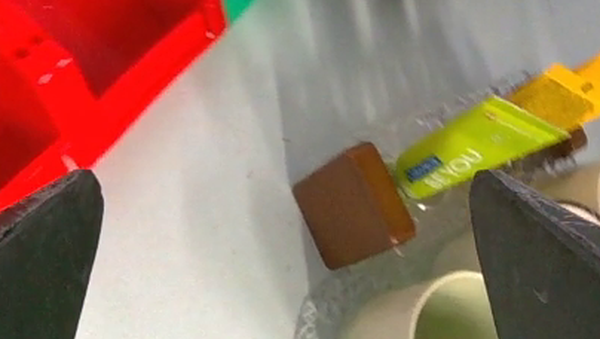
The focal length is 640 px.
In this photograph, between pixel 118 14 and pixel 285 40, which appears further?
pixel 285 40

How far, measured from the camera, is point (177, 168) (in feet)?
1.280

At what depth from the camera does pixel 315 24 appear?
472mm

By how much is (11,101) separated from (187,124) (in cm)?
11.1

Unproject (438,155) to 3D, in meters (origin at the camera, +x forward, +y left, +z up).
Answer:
(0.341, -0.074, 0.008)

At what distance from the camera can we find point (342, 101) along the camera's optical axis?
0.461m

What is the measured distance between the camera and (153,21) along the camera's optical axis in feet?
1.344

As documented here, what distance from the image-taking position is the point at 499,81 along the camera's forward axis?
54.0 cm

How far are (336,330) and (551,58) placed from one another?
33.9 centimetres

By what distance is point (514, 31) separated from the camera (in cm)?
57.1

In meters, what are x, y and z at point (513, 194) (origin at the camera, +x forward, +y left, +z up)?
(0.126, -0.042, -0.005)

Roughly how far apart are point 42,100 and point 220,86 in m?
0.144

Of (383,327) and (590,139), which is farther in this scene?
(590,139)

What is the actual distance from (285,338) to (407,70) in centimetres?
22.8

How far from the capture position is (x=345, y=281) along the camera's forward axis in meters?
0.414

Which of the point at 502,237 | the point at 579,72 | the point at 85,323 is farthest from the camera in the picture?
the point at 579,72

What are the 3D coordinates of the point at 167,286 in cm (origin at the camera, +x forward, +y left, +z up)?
(36.6, 7.5, -6.5)

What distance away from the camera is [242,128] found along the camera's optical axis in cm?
41.8

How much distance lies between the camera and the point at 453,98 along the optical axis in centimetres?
51.1

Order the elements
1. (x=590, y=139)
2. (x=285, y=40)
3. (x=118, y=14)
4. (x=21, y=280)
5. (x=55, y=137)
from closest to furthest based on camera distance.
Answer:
(x=21, y=280)
(x=55, y=137)
(x=118, y=14)
(x=285, y=40)
(x=590, y=139)

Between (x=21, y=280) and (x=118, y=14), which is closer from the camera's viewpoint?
(x=21, y=280)

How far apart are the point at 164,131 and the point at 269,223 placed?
8.7 cm

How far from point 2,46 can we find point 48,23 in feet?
0.329
